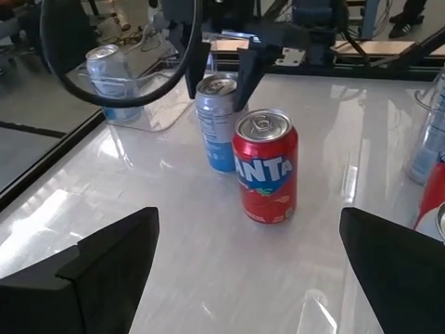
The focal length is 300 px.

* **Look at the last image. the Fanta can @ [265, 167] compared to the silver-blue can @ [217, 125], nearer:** The Fanta can
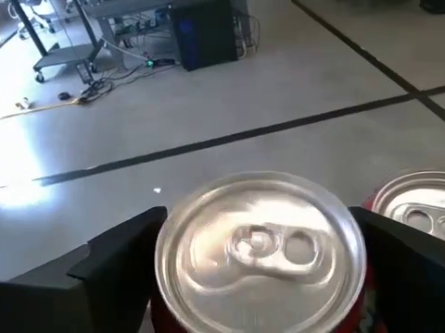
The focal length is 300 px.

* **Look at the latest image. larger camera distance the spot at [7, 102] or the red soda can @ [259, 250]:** The spot at [7, 102]
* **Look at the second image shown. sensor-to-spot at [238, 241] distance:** 8.4 centimeters
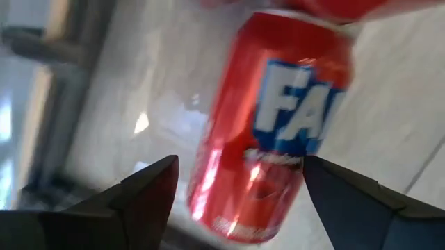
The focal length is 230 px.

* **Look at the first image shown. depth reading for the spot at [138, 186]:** 42.9 centimeters
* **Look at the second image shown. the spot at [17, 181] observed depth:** 187.0 centimeters
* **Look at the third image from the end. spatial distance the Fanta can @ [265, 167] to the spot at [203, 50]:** 18.1 centimeters
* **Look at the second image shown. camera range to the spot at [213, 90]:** 228.9 centimeters
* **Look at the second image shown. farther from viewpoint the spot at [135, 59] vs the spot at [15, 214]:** The spot at [135, 59]
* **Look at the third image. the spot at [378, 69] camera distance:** 14.5 centimeters
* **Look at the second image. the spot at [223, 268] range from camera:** 8.0 centimeters
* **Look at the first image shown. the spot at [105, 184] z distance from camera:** 44.3 centimeters
